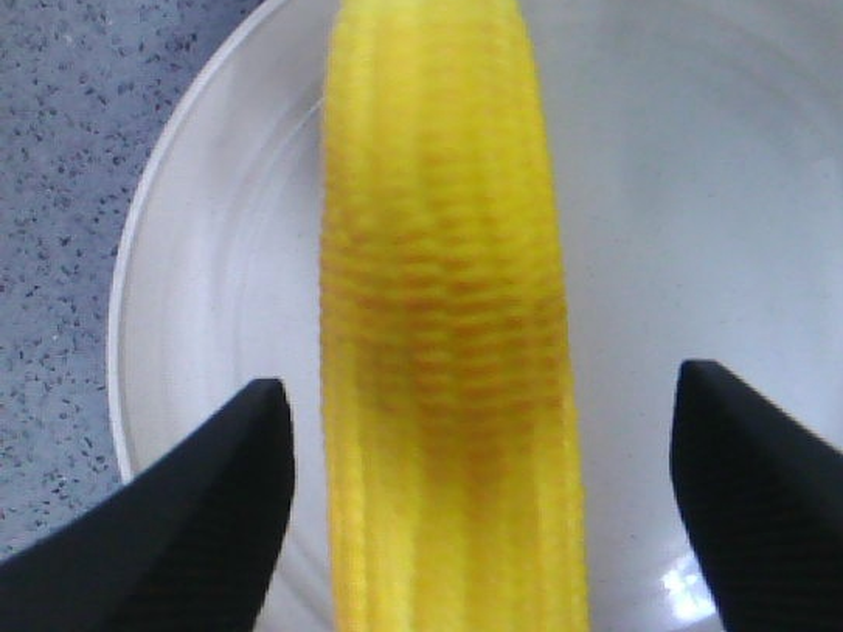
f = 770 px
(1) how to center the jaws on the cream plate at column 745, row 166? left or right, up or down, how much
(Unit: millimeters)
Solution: 60 to the right, 22 up
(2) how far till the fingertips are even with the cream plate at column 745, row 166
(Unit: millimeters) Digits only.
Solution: 64
